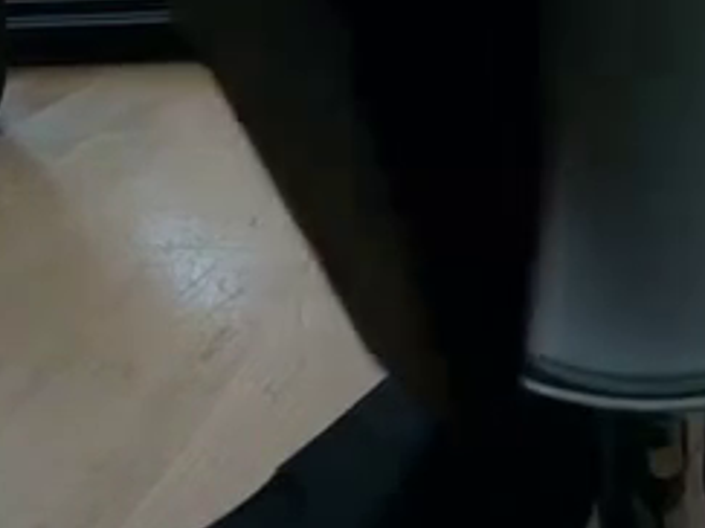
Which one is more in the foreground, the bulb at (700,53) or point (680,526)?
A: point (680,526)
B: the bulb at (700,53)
B
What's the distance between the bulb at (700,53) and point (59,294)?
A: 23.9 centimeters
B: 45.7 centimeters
A
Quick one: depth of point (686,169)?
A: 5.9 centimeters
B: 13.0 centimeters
A
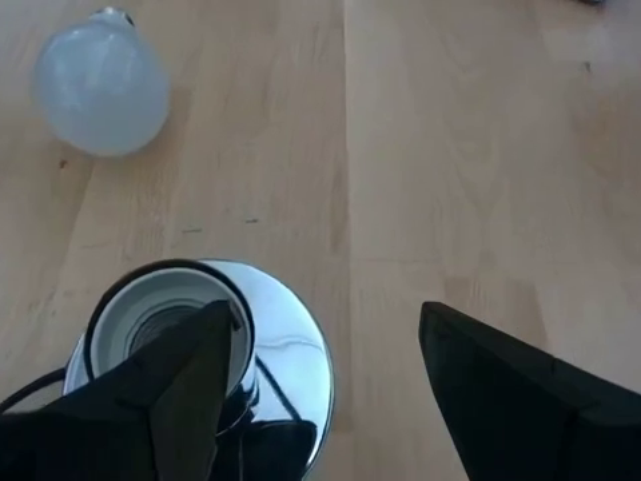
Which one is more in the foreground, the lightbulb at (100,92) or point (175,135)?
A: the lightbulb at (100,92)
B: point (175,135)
A
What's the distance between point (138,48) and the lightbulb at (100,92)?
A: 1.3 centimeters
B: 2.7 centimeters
B
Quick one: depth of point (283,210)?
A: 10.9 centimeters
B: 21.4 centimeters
B
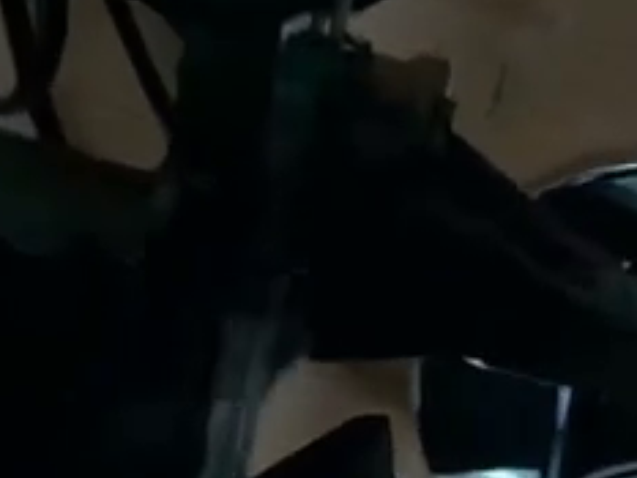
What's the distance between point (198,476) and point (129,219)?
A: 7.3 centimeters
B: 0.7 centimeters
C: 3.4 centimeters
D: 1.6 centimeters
C
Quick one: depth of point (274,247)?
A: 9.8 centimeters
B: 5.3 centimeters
A
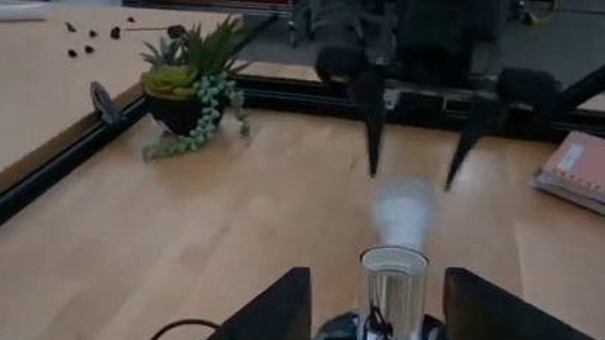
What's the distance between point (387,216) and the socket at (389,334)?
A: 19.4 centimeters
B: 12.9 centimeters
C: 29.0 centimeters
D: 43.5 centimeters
A
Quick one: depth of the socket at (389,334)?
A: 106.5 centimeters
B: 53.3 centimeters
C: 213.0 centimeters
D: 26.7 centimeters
D
